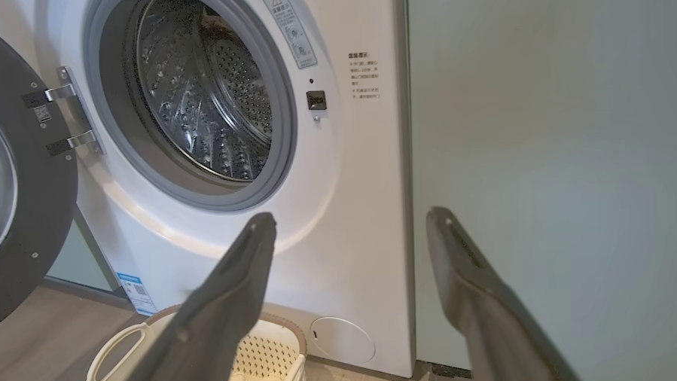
<question>Let me check the distance from the surface at <501, 67> to the surface at <28, 206>. Answer in millimeters.</question>
<answer>Around 620 mm</answer>
<question>Does the surface at <345, 266> appear closer to the camera than the surface at <404, 15> in this picture? Reply YES or NO.</question>
<answer>NO</answer>
<question>What is the depth value of the surface at <468, 86> (millimeters)?</question>
<answer>Around 340 mm</answer>
